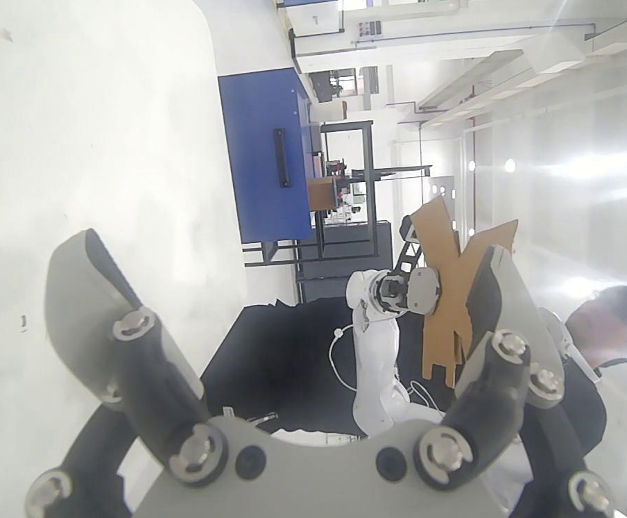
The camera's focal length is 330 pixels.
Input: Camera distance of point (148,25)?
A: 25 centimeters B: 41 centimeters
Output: B
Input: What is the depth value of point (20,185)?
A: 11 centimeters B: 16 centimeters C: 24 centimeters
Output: C
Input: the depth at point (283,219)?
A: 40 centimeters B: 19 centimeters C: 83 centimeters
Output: C
